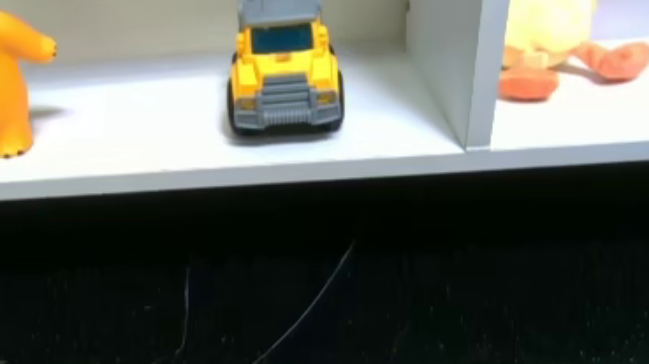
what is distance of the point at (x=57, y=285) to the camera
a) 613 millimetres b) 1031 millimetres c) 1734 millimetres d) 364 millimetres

d)

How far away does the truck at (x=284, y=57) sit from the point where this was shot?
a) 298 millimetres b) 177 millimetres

a)

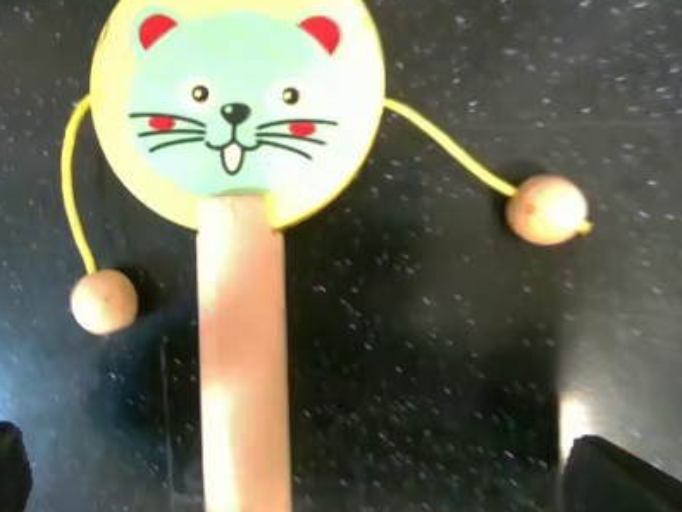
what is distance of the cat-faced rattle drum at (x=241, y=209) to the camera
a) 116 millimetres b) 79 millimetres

b)

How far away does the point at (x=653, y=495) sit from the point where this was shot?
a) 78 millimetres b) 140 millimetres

a)

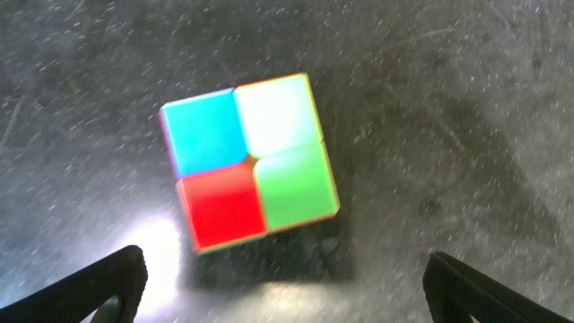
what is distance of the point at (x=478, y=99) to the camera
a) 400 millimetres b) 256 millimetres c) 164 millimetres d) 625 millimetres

c)

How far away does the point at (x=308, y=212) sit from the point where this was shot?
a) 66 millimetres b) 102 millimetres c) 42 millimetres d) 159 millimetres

b)

